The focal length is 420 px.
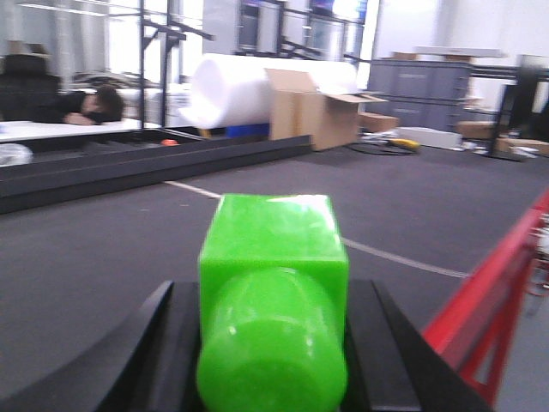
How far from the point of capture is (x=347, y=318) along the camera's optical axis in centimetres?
9.9

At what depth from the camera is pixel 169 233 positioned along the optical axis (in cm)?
90.5

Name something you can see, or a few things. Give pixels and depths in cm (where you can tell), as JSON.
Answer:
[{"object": "green block", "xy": [272, 257], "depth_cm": 9.4}, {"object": "table", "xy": [73, 130]}, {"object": "large white roll", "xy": [249, 86]}, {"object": "belt", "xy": [103, 248], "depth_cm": 82.5}]

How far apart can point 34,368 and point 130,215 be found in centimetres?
51.1

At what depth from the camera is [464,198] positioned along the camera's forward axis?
1.271 meters

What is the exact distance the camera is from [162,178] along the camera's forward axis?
4.381 ft

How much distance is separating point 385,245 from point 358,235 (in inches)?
3.27

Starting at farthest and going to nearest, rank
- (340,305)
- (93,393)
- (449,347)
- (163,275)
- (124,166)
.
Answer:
(124,166)
(163,275)
(449,347)
(340,305)
(93,393)

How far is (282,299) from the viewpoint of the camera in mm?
87

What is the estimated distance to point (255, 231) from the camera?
0.345 feet

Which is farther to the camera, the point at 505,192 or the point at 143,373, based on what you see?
the point at 505,192

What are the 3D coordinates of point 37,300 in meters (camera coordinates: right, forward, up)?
(-0.345, 0.649, -0.172)

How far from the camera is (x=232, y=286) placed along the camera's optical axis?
92 mm

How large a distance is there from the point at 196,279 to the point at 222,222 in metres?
0.673

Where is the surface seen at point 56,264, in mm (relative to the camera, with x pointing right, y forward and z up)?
(-369, 756, -137)

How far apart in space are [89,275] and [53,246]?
0.150 m

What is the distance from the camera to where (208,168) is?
148.4cm

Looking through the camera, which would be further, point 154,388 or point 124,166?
point 124,166
